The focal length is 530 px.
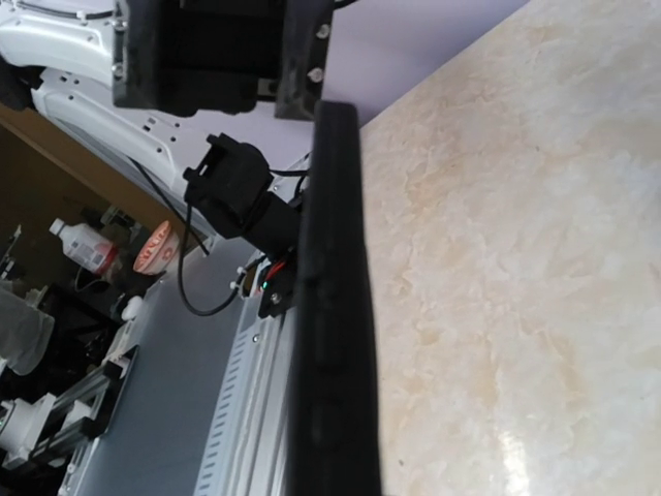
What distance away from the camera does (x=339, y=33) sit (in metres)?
0.635

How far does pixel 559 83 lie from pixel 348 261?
412mm

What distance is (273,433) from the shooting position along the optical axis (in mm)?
434

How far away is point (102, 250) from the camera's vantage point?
3.273 ft

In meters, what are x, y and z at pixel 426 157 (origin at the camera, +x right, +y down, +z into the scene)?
(0.101, -0.091, 0.519)

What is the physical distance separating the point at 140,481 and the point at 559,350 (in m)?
0.495

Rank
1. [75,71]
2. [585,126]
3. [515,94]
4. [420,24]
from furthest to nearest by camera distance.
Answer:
[420,24], [515,94], [75,71], [585,126]

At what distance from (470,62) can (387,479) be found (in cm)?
45.5

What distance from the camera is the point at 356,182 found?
109 millimetres

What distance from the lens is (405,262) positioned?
0.440 metres

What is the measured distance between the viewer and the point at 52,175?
494.3cm

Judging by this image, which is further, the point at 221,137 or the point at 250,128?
the point at 250,128

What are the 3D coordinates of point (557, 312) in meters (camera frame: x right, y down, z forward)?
(0.136, 0.038, 0.294)

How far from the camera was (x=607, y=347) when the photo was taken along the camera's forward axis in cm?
25.5

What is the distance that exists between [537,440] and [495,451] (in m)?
0.026

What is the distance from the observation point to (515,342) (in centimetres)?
30.5

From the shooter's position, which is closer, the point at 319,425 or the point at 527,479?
the point at 319,425

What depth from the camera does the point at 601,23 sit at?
41.9cm

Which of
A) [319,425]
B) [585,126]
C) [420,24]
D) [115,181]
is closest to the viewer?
[319,425]

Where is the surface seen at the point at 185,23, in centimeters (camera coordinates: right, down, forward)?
(-6.4, -10.3, 22.6)

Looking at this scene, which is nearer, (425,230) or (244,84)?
(244,84)

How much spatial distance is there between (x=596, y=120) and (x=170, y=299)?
0.717 m

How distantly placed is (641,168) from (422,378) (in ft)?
0.648
